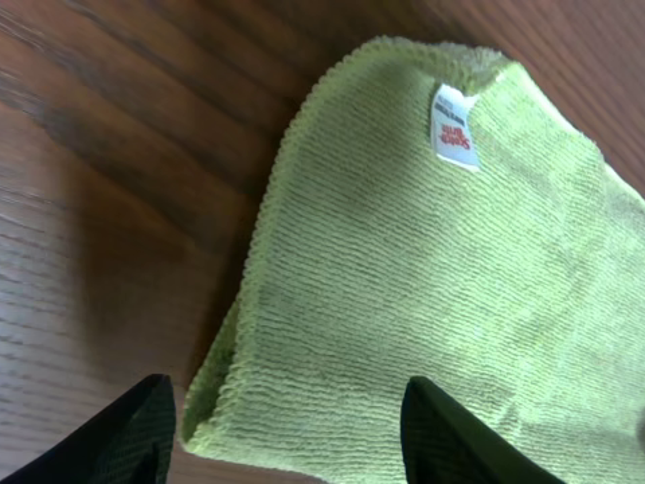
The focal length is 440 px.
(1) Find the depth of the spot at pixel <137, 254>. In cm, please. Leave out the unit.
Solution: 11.7
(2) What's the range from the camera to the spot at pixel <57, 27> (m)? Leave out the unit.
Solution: 0.097
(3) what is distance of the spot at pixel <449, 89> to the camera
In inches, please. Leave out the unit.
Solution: 5.8
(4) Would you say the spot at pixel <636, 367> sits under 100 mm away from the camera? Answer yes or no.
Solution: no
